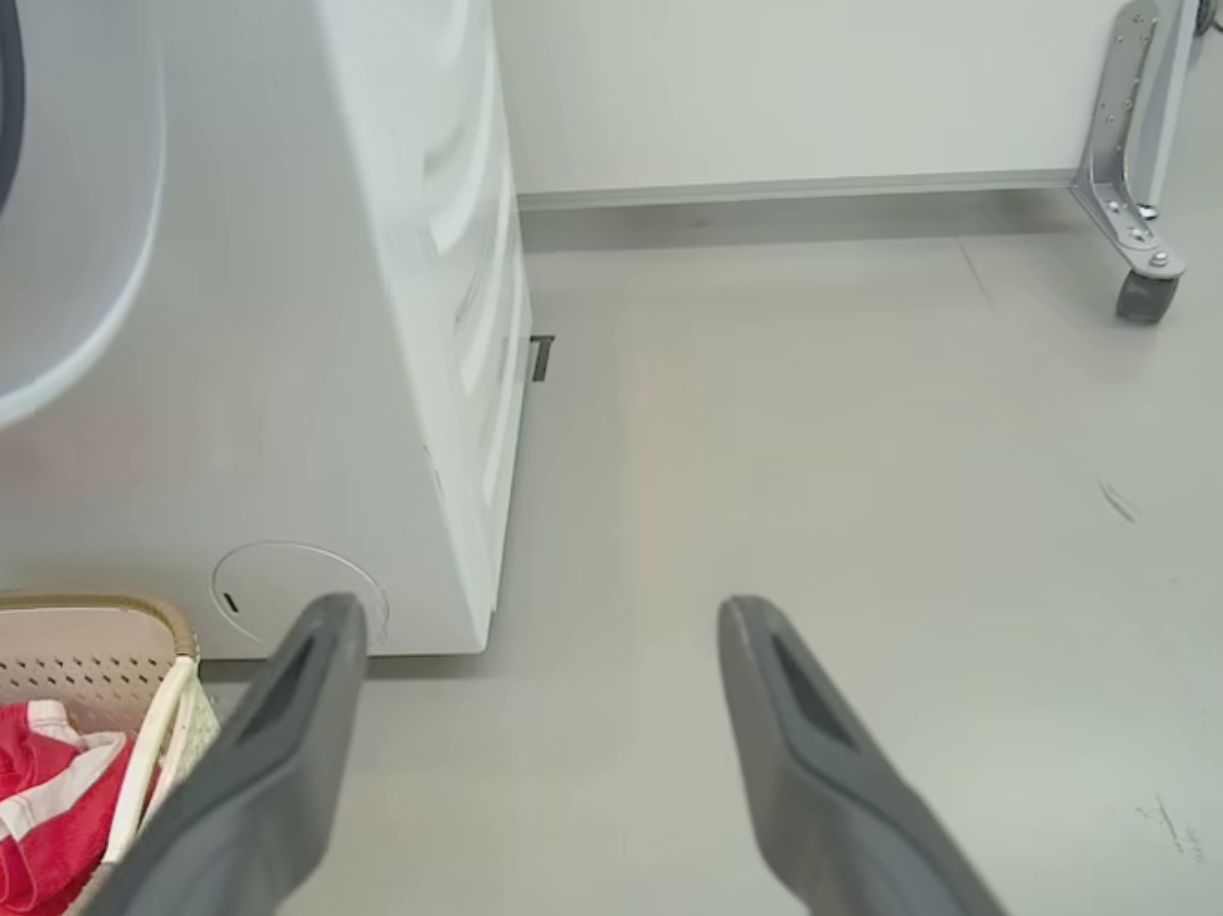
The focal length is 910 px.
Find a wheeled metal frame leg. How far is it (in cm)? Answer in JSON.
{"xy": [1154, 263], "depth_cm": 77.0}
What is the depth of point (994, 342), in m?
0.810
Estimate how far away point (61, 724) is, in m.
0.529
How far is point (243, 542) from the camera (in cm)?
51.3
